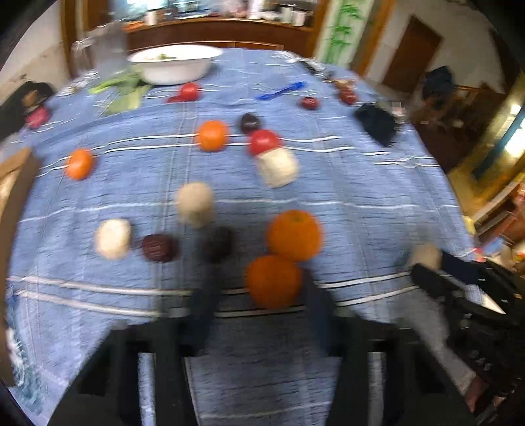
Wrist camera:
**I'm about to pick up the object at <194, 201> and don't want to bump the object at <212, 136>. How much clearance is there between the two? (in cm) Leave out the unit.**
5.3

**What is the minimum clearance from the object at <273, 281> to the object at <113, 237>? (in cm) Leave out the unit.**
8.0

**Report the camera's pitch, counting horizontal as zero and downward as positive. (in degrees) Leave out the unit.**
58

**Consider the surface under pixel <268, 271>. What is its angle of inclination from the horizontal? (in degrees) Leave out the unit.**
14

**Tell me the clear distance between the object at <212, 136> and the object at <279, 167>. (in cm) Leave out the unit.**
4.1

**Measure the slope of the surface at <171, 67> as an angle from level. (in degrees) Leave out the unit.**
66

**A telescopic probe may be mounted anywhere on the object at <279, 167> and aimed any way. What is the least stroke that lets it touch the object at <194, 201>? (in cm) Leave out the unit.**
4.5

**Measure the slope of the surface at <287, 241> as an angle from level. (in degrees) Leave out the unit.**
35

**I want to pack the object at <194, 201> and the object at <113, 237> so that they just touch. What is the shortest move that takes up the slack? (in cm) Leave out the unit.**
3.6

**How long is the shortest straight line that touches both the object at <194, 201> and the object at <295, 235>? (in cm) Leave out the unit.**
4.0

